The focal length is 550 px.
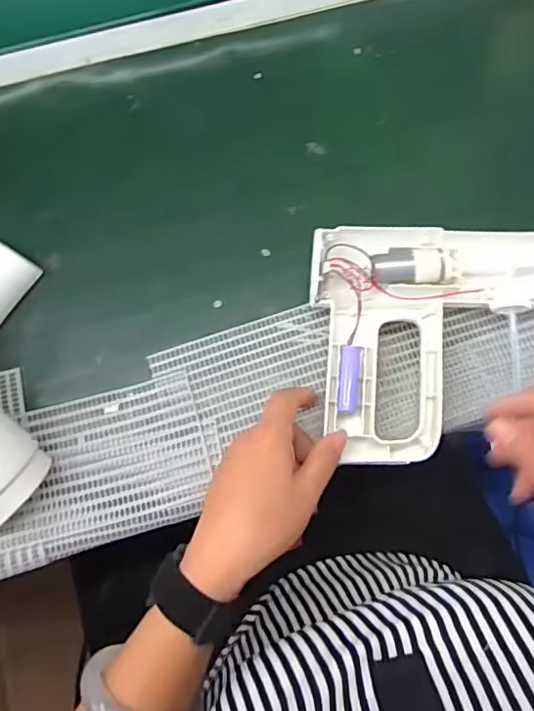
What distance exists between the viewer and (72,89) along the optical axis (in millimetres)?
489

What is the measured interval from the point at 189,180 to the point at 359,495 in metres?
0.34

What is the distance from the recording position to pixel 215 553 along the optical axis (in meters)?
0.33

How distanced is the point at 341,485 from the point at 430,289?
8.85 inches

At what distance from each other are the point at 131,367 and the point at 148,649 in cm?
20.0

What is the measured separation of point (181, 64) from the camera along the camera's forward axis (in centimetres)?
48.9

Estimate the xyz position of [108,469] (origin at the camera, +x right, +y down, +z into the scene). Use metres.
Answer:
(-0.121, 0.086, 0.443)

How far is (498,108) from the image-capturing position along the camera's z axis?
0.50 meters

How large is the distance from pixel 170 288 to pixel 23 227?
13.6 centimetres

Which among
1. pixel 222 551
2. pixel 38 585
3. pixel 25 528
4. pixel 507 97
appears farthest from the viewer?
pixel 38 585

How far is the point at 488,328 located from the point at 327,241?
14.8 cm

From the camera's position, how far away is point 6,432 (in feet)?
1.36

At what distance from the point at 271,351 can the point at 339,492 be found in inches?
7.17

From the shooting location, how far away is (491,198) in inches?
19.70

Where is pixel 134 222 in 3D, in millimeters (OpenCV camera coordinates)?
(-112, -113, 466)

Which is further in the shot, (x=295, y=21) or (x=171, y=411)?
(x=295, y=21)

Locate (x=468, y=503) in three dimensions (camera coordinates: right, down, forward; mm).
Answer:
(193, 139, 537)

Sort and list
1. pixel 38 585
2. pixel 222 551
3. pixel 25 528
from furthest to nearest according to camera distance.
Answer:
pixel 38 585 → pixel 25 528 → pixel 222 551

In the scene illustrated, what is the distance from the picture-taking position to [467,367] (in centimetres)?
44.0

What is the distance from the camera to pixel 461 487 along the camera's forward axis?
1.776 ft

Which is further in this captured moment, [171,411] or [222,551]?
[171,411]

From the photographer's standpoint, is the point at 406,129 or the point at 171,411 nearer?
the point at 171,411

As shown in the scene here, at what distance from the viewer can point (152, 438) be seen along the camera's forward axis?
1.457ft
